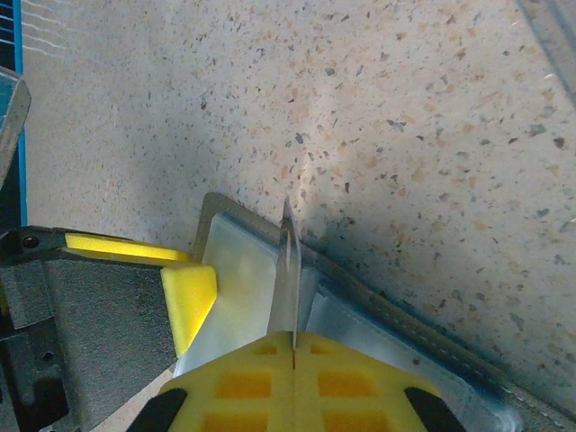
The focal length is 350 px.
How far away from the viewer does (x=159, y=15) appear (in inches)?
8.36

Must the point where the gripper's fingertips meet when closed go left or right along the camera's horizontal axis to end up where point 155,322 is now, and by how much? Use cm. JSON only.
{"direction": "left", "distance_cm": 4.9}

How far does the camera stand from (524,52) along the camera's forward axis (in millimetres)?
85

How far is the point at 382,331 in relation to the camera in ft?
0.360

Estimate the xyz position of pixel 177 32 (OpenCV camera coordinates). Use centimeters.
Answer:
(-6.3, -10.6, 19.8)

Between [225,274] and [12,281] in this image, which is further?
[225,274]

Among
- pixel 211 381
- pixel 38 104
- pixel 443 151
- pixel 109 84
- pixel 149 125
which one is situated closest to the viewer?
pixel 211 381

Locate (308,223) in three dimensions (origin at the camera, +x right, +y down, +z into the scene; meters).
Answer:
(0.007, 0.002, 0.135)

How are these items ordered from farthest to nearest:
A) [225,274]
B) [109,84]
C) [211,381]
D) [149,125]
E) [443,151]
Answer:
1. [109,84]
2. [149,125]
3. [225,274]
4. [443,151]
5. [211,381]

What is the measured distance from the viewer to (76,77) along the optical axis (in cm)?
32.7

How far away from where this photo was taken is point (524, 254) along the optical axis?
87 millimetres

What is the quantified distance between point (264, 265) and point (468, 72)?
0.100m

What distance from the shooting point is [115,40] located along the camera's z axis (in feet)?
0.857

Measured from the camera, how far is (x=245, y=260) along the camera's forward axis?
0.160m

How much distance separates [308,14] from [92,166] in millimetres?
250

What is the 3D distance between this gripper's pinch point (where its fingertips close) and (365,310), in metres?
0.034

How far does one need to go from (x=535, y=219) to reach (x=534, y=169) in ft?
0.040

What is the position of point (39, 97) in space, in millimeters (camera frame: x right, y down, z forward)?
(-312, -152, 435)

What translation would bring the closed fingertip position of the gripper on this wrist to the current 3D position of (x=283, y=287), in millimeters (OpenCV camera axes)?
(-4, -11, 29)

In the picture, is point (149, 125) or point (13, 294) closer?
point (13, 294)

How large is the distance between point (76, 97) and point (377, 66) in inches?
12.64

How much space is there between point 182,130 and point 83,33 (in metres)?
0.204

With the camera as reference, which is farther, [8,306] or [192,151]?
[192,151]

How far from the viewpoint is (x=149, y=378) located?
0.411 feet

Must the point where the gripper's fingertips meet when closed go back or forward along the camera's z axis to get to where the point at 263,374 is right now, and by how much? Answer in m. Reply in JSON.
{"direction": "back", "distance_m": 0.023}

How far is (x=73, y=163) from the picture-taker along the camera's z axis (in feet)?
1.121

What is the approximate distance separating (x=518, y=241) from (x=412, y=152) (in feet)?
0.123
